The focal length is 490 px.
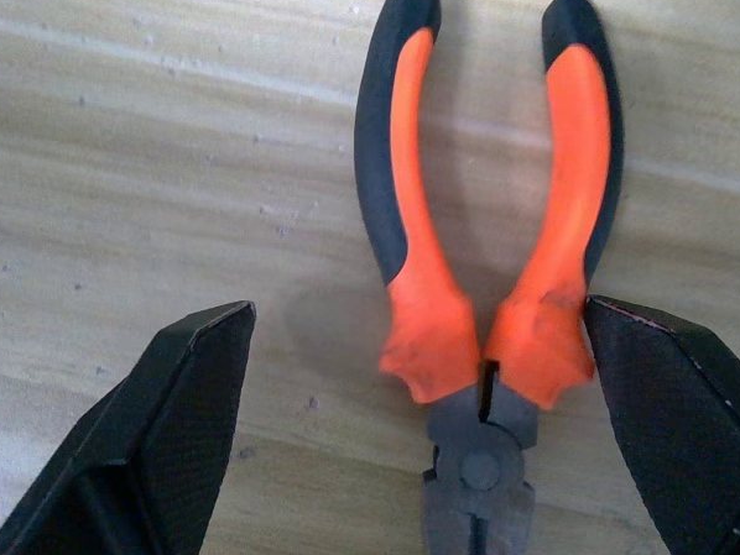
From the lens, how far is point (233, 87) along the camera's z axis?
0.390 feet

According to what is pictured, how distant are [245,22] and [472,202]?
0.072 meters

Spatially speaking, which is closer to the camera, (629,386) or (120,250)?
(629,386)

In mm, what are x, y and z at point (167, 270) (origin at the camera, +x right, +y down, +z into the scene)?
(-47, -2, 113)

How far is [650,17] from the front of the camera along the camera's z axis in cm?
12.1

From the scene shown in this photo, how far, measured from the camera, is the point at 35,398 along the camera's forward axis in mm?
110

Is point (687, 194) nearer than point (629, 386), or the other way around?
point (629, 386)

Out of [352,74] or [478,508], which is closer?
[478,508]

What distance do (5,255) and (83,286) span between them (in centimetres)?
2.0

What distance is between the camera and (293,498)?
107 millimetres

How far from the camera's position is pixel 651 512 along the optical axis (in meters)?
0.075

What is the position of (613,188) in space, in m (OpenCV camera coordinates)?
(0.051, -0.019, 0.102)

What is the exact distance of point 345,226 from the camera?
0.114m

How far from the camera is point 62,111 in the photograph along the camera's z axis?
117 mm

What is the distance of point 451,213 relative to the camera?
11.4 cm

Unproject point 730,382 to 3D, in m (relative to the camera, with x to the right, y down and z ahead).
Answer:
(0.049, 0.014, 0.065)

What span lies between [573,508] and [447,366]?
46 millimetres

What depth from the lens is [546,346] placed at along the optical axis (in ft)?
0.313

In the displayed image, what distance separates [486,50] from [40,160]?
0.111m
